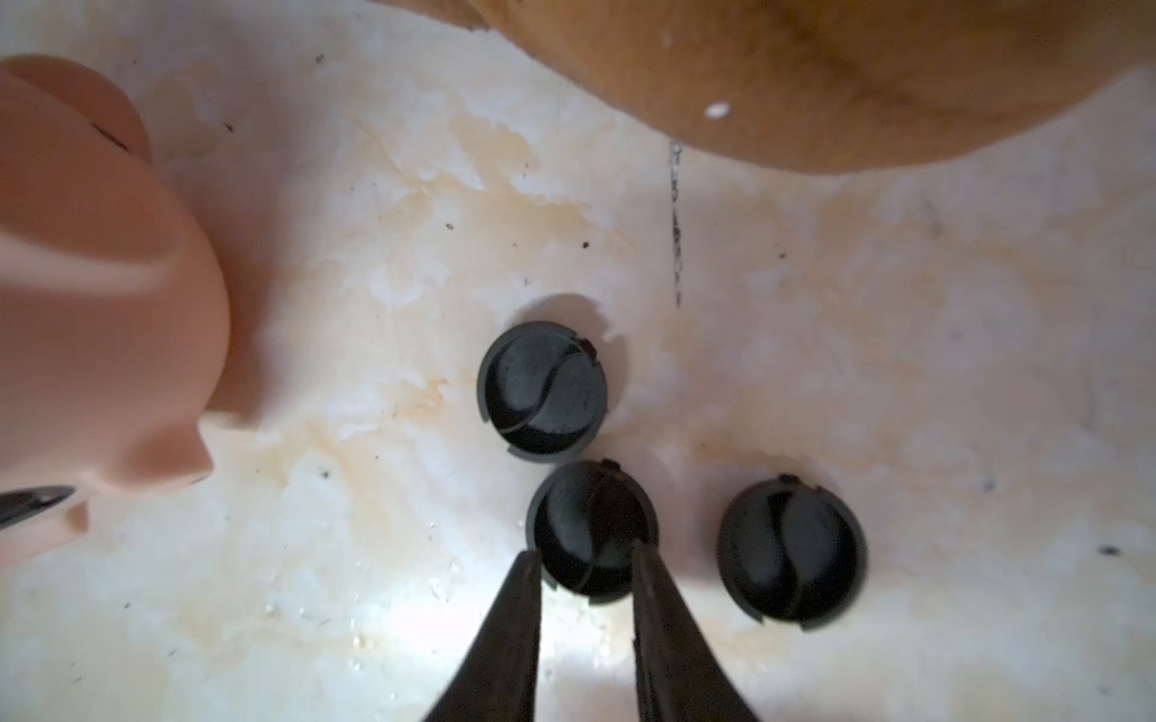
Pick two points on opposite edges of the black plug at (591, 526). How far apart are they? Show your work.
Real size ≈ 3.5 cm
Opposite edges: (558, 586), (622, 472)
Size in pixels = √((622 − 558)² + (586 − 472)²) = 131 px
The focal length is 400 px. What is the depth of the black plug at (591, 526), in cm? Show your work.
Depth = focal length × real size / size in pixels = 400 × 3.5 / 131 = 10.7 cm
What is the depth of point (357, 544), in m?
0.13
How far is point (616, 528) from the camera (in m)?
0.11
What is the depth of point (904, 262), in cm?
10.9
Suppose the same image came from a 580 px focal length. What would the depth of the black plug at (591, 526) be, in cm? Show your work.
Depth = focal length × real size / size in pixels = 580 × 3.5 / 131 = 15.5 cm
